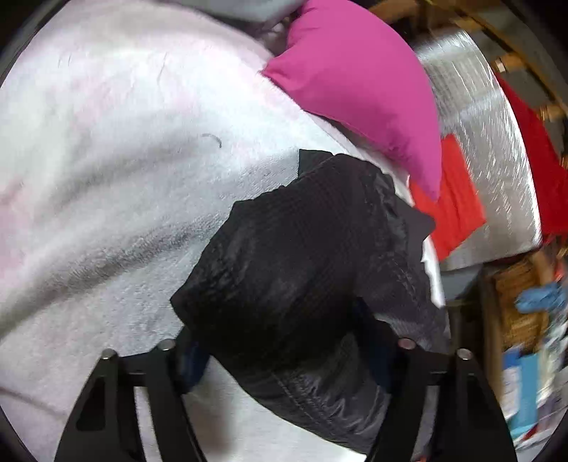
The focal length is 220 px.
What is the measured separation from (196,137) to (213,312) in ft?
0.385

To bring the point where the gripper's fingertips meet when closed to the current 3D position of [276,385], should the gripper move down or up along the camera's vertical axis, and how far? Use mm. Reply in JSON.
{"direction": "down", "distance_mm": 33}

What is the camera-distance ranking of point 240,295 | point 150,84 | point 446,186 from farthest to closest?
1. point 446,186
2. point 150,84
3. point 240,295

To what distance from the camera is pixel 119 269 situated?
0.085m

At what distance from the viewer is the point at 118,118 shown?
96mm

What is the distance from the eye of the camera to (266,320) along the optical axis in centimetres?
9.5

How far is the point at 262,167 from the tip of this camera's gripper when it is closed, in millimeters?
102

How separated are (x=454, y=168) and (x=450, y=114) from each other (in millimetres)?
248

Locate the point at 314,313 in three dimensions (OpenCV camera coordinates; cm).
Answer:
(1.6, 3.6, 10.7)

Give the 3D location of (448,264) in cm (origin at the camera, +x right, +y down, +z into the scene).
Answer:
(86.5, 11.1, 90.4)

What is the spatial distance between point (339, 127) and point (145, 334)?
36.7 centimetres

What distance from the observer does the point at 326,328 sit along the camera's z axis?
10.8cm

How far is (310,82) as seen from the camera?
241mm

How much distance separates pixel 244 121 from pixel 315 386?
0.658ft

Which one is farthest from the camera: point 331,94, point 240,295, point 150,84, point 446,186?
point 446,186

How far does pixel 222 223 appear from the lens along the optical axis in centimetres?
12.7

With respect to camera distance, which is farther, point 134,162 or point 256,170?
point 256,170

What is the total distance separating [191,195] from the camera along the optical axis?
0.389ft

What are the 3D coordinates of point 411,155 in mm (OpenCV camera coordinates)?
(235, -161, 326)

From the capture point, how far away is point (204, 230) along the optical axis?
119 mm

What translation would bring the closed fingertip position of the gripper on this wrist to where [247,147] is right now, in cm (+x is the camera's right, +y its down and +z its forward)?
(-2.8, -11.1, 3.0)

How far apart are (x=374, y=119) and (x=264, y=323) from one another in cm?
33.1

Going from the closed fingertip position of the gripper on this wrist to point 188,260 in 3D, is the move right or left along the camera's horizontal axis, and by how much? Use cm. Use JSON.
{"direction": "left", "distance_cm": 5.0}

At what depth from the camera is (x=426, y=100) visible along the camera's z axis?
0.312 meters

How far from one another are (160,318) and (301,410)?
0.283 feet

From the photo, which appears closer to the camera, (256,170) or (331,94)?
(256,170)

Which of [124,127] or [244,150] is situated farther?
[244,150]
